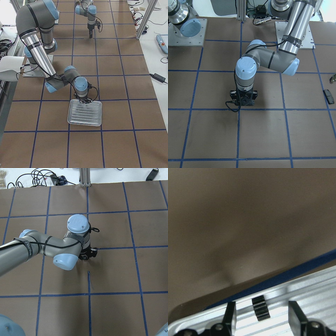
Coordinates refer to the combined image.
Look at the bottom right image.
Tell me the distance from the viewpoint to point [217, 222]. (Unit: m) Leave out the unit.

0.158

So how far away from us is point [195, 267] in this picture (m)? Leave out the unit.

0.163

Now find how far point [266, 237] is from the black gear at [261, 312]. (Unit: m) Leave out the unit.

0.072

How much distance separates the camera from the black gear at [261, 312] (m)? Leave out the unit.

0.150

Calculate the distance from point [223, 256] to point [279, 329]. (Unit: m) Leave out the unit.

0.096

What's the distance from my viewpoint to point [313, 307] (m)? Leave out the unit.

0.170

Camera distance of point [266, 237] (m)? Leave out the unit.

0.162

